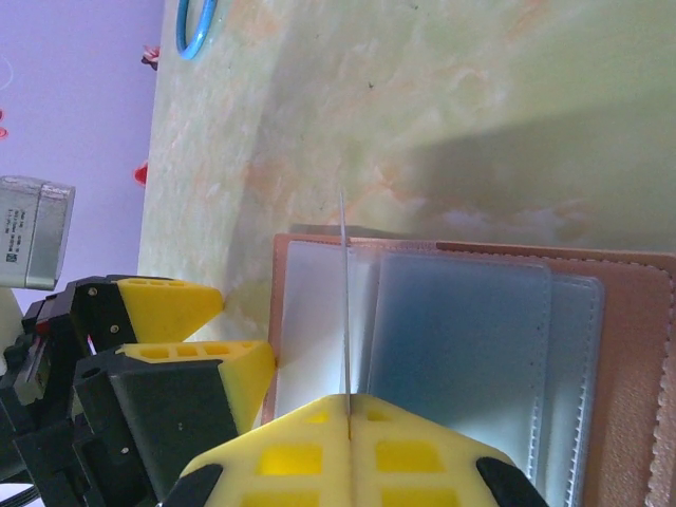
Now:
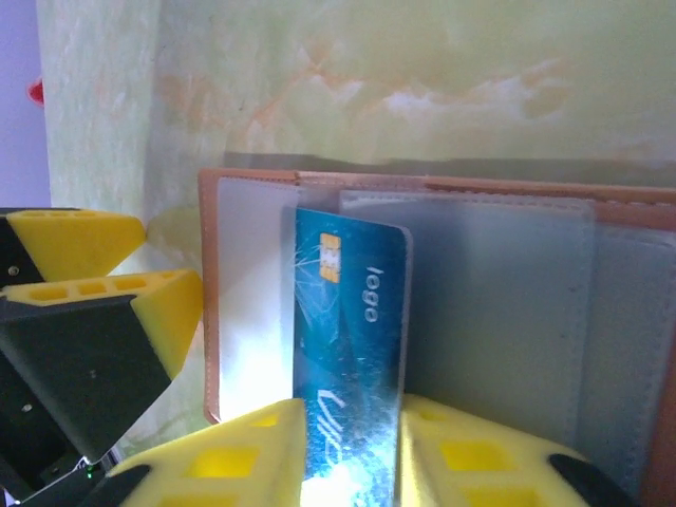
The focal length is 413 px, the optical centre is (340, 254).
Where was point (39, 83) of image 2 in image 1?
[144, 168]
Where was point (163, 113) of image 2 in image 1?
[252, 204]
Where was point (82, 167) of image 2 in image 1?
[172, 240]
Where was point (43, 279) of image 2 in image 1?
[136, 338]
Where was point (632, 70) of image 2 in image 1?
[638, 214]
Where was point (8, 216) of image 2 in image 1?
[118, 282]
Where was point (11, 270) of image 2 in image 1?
[112, 328]
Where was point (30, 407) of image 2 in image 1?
[127, 450]
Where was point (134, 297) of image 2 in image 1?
[221, 362]
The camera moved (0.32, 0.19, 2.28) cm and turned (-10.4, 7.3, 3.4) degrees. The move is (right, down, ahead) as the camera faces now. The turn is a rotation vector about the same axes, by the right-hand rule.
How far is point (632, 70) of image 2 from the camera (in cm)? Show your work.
Match in image 1: (638, 214)
Lens distortion: small
Corrected for the turn = (638, 214) rotated by (10.4, -7.3, -3.4) degrees = (569, 127)
Shift in x = 569 - 632 = -63 px
Pixels from centre = 569 - 340 = 229 px
Depth = (focal length * move right - pixels from centre * move ahead) / shift = (413 * 0.32 - 229 * 2.28) / (-63) = (132.16 - 522.12) / (-63) = -389.96 / (-63) = 6.2 cm
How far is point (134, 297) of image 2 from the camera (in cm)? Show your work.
Match in image 1: (221, 362)
Lens distortion: small
Corrected for the turn = (221, 362) rotated by (10.4, -7.3, -3.4) degrees = (171, 296)
Shift in x = 171 - 134 = 37 px
Pixels from centre = 171 - 340 = -169 px
Depth = (focal length * move right - pixels from centre * move ahead) / shift = (413 * 0.32 - (-169) * 2.28) / 37 = (132.16 - (-385.32)) / 37 = 517.48 / 37 = 14.0 cm
